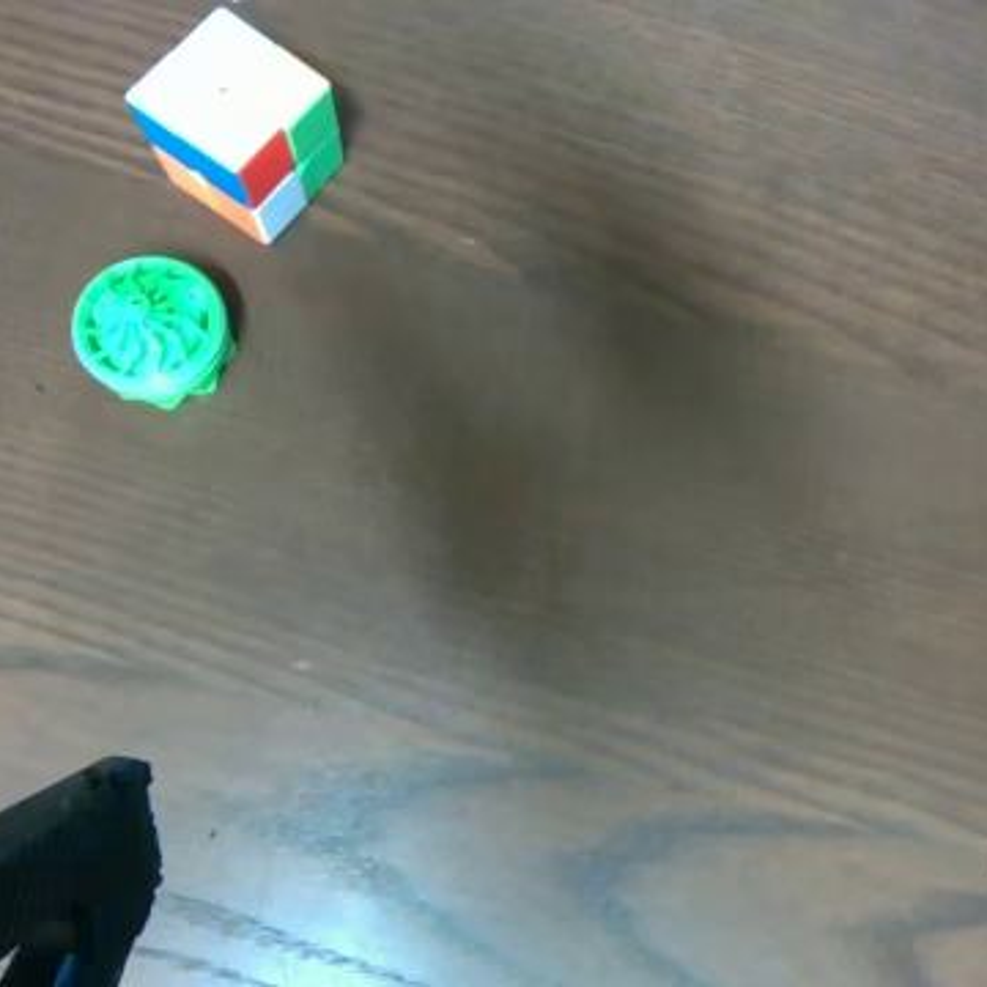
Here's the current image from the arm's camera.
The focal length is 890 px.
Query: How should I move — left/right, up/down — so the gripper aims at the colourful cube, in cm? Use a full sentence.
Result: The alignment correction needed for the colourful cube in the gripper frame is 11.7cm to the left and 5.8cm up.
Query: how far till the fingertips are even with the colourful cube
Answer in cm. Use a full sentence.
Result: Counting only the direction the gripper points, the colourful cube is ahead of the jaw tips by 26.3cm.
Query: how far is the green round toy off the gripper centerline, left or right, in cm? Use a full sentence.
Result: Laterally, the green round toy lies away from the gripper tips by 14.6cm to the left.
